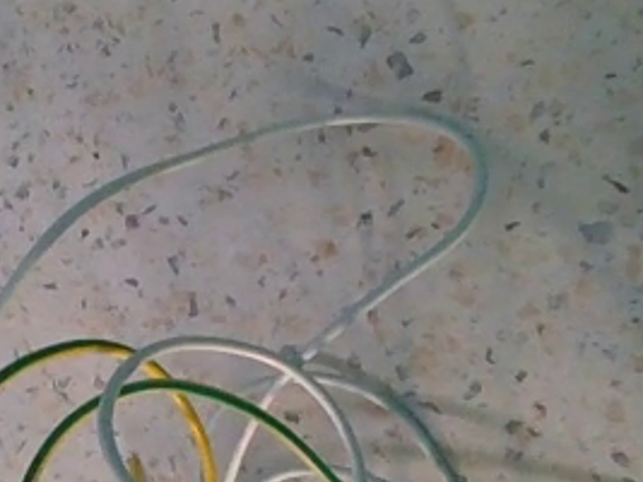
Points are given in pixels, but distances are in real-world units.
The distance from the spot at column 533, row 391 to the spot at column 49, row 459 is 0.098 meters.
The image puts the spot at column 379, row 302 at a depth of 0.159 meters.
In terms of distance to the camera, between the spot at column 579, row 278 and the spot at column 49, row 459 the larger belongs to the spot at column 49, row 459.
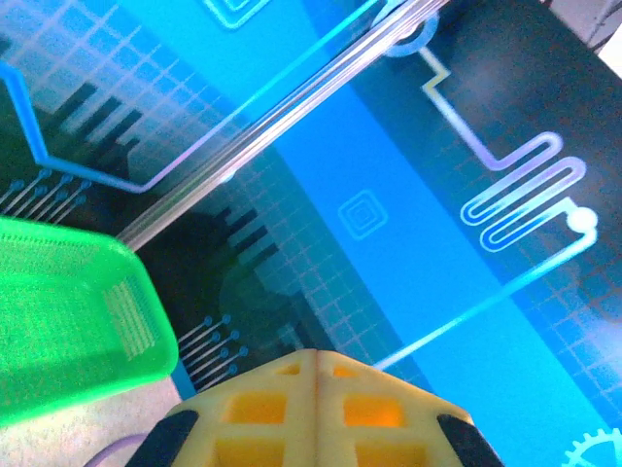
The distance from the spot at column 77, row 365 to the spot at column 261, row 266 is 0.346 meters.
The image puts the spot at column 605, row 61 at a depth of 0.596 meters.
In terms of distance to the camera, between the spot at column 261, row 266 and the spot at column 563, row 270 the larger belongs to the spot at column 261, row 266.
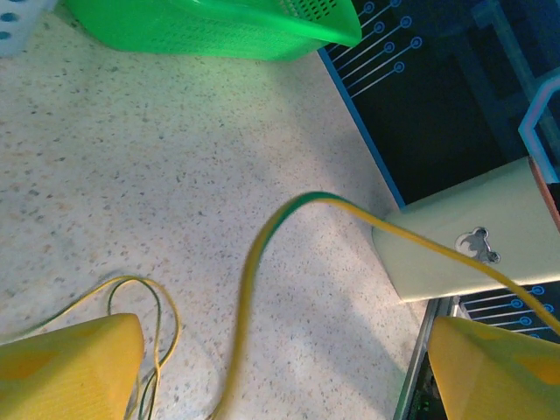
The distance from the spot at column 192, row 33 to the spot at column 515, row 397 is 0.285 meters.
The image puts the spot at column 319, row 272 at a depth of 0.358 meters.
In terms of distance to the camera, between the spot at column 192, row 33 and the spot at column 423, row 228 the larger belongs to the spot at column 423, row 228.
